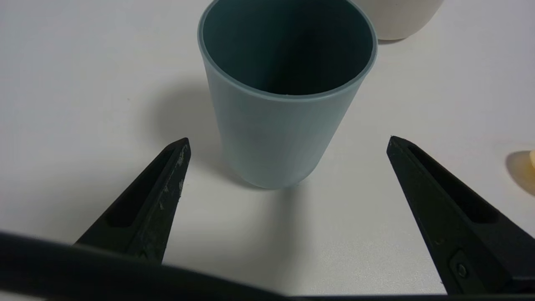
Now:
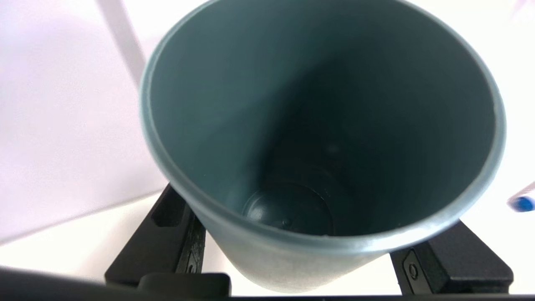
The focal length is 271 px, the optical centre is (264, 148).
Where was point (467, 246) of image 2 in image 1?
on the gripper
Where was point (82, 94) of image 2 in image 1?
out of view
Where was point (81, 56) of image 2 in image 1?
out of view
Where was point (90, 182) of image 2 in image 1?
out of view
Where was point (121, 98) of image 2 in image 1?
out of view
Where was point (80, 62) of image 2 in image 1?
out of view
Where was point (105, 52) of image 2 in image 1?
out of view
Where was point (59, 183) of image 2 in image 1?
out of view
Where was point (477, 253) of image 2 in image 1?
on the gripper
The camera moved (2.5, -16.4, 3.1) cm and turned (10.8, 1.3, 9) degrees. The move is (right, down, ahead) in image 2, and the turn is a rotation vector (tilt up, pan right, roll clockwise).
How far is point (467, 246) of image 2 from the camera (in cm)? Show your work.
Same point in image 1: it moves with the camera, so can't triangulate
Estimated depth ≈ 8.0 cm
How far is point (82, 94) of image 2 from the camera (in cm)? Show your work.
Same point in image 1: out of view, so can't triangulate
Estimated depth ≈ 21.2 cm
